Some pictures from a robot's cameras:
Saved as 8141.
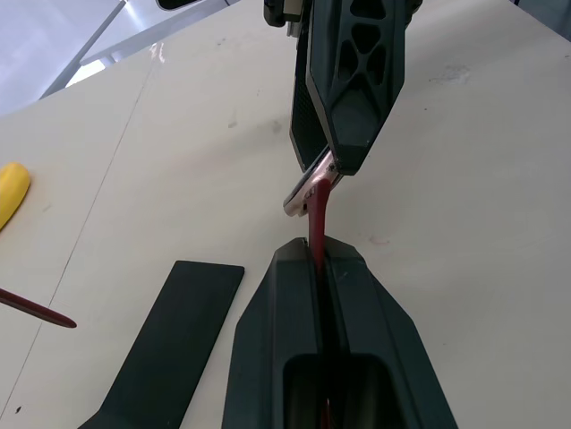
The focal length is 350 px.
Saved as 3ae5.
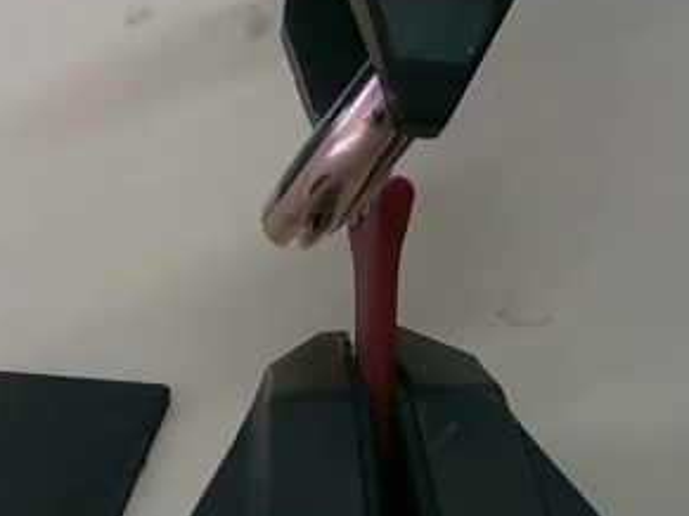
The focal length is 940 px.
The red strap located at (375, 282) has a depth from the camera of 83mm.
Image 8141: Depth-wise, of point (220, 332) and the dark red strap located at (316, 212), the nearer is the dark red strap located at (316, 212).
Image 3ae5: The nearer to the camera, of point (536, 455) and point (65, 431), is point (536, 455).
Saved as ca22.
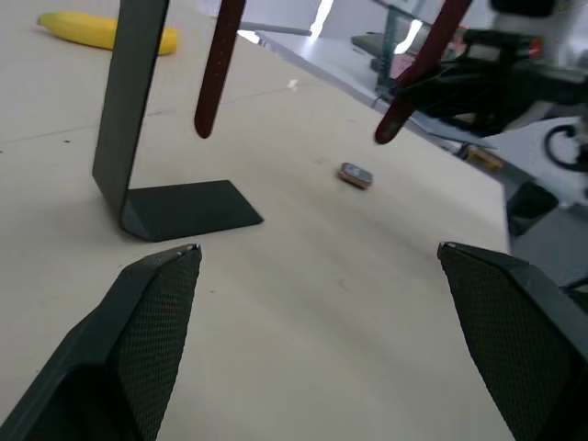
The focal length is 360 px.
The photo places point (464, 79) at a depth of 226mm.
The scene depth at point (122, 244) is 227mm.
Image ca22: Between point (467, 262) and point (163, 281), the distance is 71mm.
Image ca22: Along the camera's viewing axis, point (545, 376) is 62mm out.
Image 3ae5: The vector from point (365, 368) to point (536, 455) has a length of 17mm.
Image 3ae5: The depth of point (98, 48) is 316mm.
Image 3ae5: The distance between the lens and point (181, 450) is 207mm.
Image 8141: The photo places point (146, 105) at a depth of 434mm.
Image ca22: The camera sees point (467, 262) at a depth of 88mm.
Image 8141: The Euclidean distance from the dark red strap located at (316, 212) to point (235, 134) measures 233mm.
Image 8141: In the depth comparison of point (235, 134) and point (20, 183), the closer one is point (235, 134).
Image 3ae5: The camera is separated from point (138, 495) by 205mm.
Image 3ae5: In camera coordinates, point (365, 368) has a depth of 82mm.
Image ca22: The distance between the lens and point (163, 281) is 76mm.
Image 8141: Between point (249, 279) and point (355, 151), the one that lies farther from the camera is point (249, 279).
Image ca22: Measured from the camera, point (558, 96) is 222mm away.
